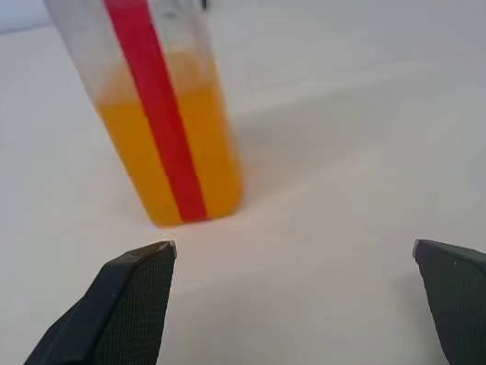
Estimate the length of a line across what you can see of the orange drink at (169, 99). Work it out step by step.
Actual size: about 4.3 cm
Endpoints: (100, 115), (219, 88)
Size in pixels = sqrt((219 - 100)^2 + (115 - 88)^2) = 122 px
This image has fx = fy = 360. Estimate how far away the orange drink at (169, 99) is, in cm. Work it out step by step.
Distance from the camera = focal length * actual size / size in pixels = 360 * 4.3 / 122 = 12.7 cm
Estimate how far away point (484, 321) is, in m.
0.071
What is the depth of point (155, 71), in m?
0.116
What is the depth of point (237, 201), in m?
0.160
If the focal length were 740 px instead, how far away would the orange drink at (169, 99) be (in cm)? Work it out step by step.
Distance from the camera = focal length * actual size / size in pixels = 740 * 4.3 / 122 = 26.1 cm
